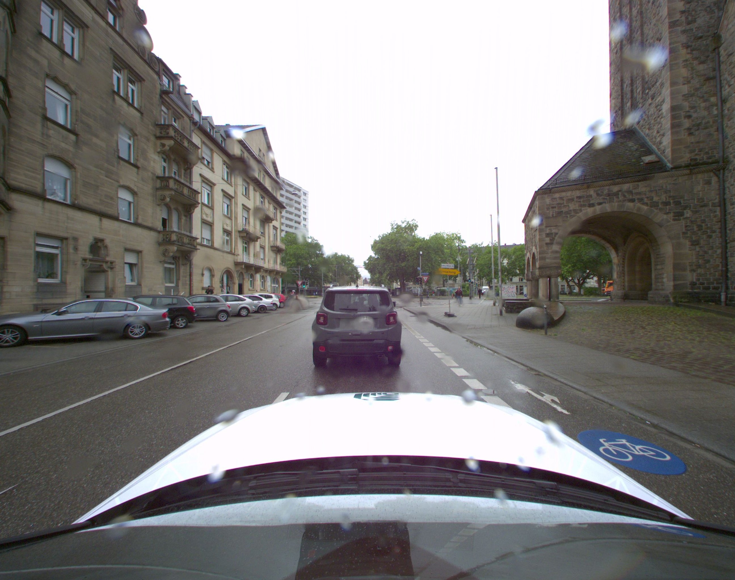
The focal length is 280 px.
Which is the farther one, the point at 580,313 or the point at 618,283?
the point at 618,283

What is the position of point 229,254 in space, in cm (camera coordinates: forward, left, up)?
(2837, 1477, 342)

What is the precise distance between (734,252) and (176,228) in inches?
1253

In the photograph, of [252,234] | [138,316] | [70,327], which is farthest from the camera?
[252,234]

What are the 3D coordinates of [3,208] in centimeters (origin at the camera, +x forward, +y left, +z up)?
(1018, 1367, 293)

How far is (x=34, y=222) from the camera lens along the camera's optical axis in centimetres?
1180

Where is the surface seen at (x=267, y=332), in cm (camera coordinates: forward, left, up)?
(1105, 422, -174)

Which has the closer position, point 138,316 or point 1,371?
point 1,371

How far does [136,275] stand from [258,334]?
12.8 meters

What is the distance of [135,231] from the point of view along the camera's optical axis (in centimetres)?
1694

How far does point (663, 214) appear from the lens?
13079mm

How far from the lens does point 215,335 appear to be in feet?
34.9

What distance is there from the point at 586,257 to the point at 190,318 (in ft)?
215

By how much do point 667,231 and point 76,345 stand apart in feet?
78.7

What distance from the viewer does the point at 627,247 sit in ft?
56.8

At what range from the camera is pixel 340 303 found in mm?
5097

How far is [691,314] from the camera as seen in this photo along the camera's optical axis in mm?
10480

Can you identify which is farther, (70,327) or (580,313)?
(580,313)

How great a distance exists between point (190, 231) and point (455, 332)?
2210cm

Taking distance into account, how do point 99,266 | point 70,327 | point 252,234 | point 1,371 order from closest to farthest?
1. point 1,371
2. point 70,327
3. point 99,266
4. point 252,234

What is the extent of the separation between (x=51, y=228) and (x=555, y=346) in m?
20.4

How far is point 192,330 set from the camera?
12.1 m

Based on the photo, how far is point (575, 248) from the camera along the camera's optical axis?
56785 mm
